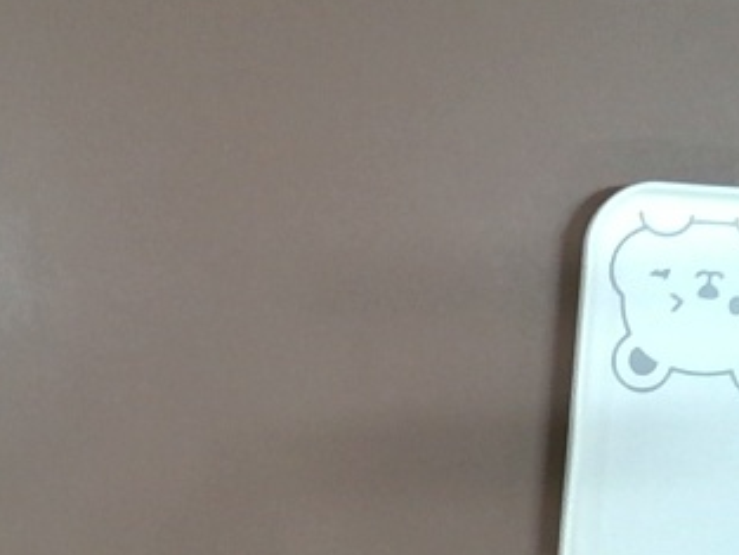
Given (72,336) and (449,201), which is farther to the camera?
(449,201)

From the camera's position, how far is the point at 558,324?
1.544 ft

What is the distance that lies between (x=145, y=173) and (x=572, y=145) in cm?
21.1

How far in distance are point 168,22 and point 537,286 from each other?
221 mm

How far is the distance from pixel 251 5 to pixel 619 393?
0.865ft

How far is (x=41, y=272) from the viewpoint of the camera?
0.428 metres

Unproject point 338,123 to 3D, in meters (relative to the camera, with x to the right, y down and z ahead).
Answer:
(-0.016, -0.074, 0.452)

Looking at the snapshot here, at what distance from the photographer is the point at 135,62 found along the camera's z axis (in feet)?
1.428

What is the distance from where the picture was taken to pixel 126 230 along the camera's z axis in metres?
0.435

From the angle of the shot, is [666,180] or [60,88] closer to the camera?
[60,88]

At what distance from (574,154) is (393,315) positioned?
4.73 inches

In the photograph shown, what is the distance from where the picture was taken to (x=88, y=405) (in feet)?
1.417

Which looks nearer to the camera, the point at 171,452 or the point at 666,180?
the point at 171,452

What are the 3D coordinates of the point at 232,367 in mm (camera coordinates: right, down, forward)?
(-68, 44, 444)

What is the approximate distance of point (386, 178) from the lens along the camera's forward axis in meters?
0.456

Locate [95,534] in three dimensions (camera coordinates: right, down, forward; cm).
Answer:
(-13.5, 12.7, 43.3)

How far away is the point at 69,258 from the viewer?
1.411ft

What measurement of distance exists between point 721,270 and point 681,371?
0.055 meters

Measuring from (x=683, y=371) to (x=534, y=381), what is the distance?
0.076 m

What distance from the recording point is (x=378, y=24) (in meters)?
0.455

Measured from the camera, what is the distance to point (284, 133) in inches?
17.62
